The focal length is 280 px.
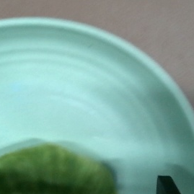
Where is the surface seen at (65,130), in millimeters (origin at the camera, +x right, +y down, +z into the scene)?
(-18, 19, 161)

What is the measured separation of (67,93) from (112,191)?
68mm

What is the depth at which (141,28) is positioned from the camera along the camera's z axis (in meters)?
0.18

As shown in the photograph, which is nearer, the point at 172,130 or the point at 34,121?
the point at 34,121

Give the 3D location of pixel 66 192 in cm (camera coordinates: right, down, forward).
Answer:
(-1.8, 5.6, 16.6)

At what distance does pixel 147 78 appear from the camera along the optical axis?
17.0cm

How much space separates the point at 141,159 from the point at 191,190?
0.120ft

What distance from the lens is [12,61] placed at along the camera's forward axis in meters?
0.15

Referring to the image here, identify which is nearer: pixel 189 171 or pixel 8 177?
pixel 8 177

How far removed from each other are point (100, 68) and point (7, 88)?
5.3 cm

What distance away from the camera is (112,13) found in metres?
0.17

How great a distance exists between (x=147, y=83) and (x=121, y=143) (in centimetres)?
4.0

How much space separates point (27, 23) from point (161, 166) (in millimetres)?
119

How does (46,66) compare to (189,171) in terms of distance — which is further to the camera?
(189,171)

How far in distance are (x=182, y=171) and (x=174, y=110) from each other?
0.04 metres

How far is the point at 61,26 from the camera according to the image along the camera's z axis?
0.481ft

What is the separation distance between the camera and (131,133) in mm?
174

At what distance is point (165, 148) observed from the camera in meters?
0.18

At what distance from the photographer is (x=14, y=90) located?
0.496ft

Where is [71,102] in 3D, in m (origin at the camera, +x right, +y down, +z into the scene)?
(-0.014, 0.003, 0.160)

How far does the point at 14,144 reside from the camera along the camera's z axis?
6.13 inches
